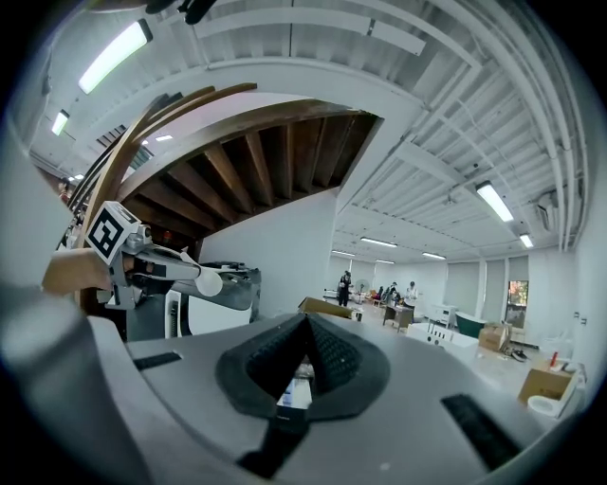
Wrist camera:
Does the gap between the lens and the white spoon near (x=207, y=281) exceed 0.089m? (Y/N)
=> Y
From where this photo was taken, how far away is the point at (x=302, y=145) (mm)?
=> I'd say 1115mm.
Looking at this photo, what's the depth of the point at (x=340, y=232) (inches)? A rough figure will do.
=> 171in, roughly.
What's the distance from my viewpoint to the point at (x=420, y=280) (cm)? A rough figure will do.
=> It's about 451cm away.
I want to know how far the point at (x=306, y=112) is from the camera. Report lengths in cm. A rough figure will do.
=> 72cm, roughly.
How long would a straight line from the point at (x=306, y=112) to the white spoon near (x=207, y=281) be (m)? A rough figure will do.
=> Straight line: 1.05m.
